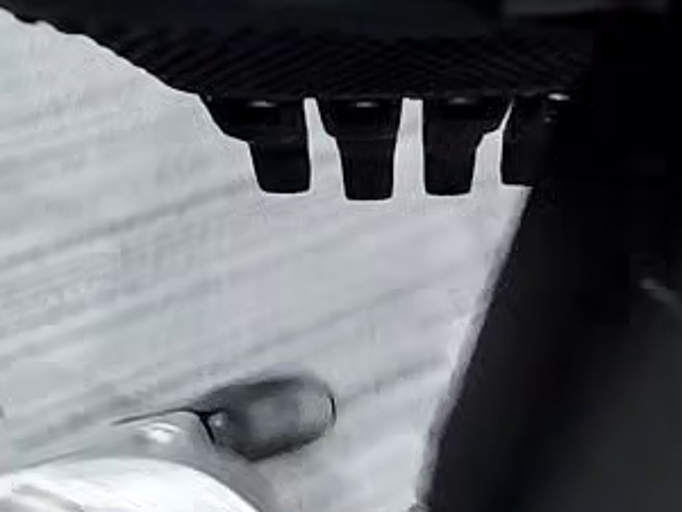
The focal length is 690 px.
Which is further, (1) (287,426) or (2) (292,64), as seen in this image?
(1) (287,426)

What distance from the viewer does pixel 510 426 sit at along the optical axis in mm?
62

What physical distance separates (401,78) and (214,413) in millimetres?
532

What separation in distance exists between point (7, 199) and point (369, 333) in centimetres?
32.5

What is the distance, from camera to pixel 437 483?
0.243 feet

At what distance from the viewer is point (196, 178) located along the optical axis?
0.624 m

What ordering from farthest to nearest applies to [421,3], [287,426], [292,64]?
1. [287,426]
2. [292,64]
3. [421,3]

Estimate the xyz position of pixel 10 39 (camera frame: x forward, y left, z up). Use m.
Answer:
(0.621, 0.276, 0.182)

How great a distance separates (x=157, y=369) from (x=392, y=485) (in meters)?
0.230

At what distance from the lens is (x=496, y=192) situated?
653mm

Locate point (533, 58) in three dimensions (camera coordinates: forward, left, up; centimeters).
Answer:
(6.4, -1.8, 1.9)

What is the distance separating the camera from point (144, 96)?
62.7 cm

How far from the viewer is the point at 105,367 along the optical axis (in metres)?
0.601

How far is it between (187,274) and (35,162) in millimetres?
155

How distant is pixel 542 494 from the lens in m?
0.062

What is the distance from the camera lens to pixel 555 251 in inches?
2.19

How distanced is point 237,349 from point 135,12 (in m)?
0.563

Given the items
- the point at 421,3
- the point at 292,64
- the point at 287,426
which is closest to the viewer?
the point at 421,3

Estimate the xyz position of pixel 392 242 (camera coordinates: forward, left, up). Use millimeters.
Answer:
(637, -50, 13)

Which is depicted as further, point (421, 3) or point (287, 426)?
point (287, 426)

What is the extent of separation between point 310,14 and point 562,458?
44 millimetres

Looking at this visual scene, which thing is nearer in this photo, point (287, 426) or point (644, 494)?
point (644, 494)

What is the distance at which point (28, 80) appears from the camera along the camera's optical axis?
619 millimetres
